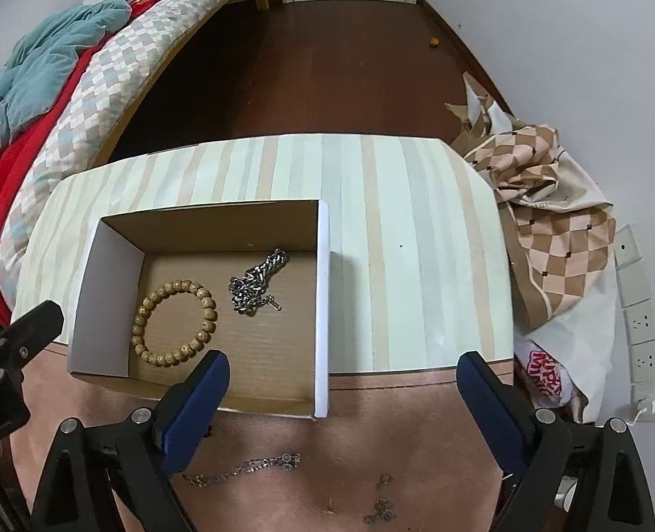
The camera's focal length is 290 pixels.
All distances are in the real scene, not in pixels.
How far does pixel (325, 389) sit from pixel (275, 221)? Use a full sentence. The straight-line distance between pixel (275, 221) and pixel (325, 389) is 10.8 centimeters.
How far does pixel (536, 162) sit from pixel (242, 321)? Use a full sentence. The straight-line distance between pixel (242, 321) and pixel (536, 162) is 58.5 centimeters.
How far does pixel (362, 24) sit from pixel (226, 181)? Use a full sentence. The straight-line distance between pixel (226, 181) and pixel (362, 24) is 155.4 centimeters.
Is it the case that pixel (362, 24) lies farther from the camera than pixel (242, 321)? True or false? True.
